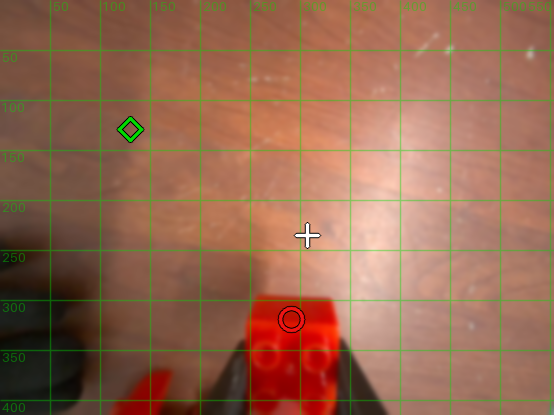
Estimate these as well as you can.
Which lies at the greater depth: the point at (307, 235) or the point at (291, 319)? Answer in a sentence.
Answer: From the camera's viewpoint, the farther of the point at (307, 235) and the point at (291, 319) is the point at (307, 235).
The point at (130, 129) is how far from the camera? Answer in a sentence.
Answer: The point at (130, 129) appears at a camera distance of 0.141 m.
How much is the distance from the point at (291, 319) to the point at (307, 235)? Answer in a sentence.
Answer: The point at (307, 235) lies at a distance from the point at (291, 319) of about 0.075 m.
